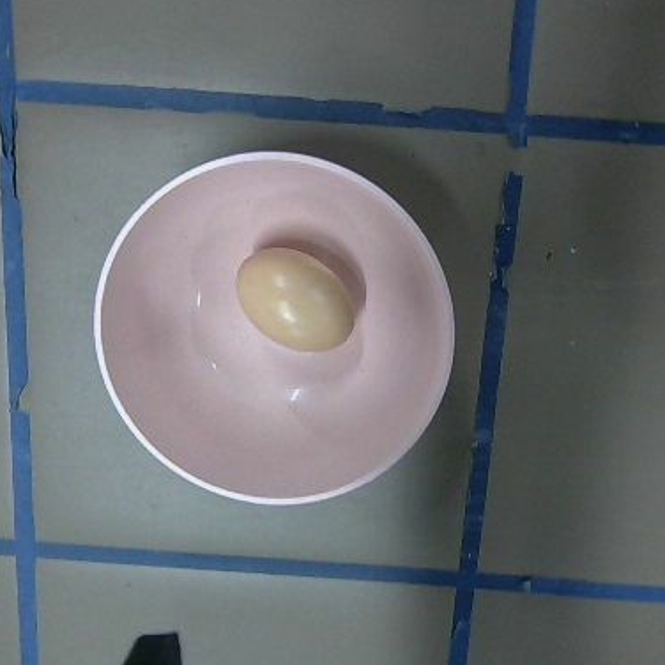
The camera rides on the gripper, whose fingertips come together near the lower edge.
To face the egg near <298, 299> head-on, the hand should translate 40 mm to the left and 61 mm up.
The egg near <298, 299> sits 336 mm from the camera.
